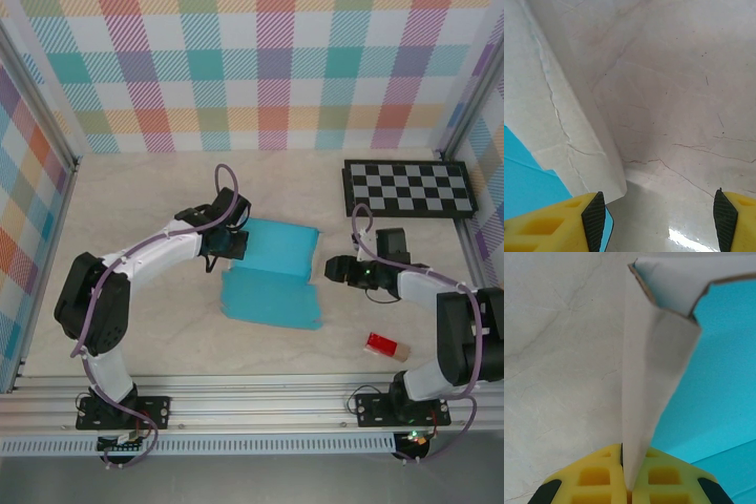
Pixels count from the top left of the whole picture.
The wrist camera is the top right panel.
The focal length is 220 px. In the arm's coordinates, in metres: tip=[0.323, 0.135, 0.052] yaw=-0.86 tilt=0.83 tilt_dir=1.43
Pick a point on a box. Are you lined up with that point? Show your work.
Box: at (565, 122)
Spot straight below the gripper: (701, 188)
Error right in the picture ≈ -0.037 m
Error up in the picture ≈ 0.037 m
Picture right, in the arm's axes = (cos(yaw), sin(yaw)) = (cos(-0.86), sin(-0.86)) = (0.652, -0.758)
Picture up, in the arm's axes = (-sin(yaw), cos(yaw)) = (0.758, 0.652)
Move = error right * picture right + error up * picture up = -0.037 * (0.652, -0.758) + 0.037 * (0.758, 0.652) = (0.004, 0.052) m
New position = tip + move = (0.323, 0.135) + (0.004, 0.052) = (0.327, 0.187) m
Length of the move = sqrt(0.004^2 + 0.052^2) = 0.052 m
Lined up (within 0.02 m)? 0.052 >= 0.02, so no
